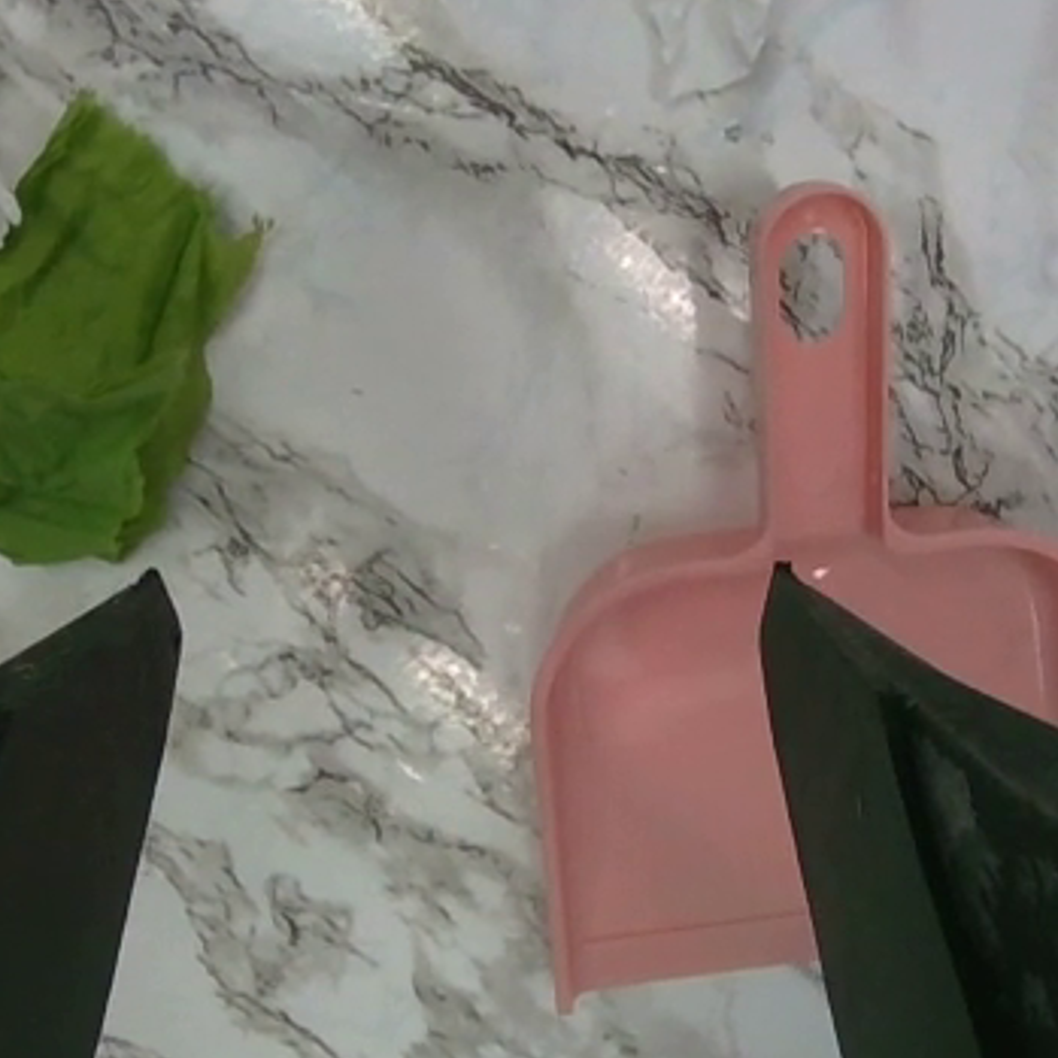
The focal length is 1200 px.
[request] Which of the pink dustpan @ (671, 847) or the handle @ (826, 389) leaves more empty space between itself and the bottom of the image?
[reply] The handle
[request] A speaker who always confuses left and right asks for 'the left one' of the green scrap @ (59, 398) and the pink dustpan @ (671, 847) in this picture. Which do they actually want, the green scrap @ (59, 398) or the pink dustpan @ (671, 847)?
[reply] The pink dustpan
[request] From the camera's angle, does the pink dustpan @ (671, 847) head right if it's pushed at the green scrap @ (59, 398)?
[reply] No
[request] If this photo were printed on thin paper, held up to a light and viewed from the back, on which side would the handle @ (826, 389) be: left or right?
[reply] Left
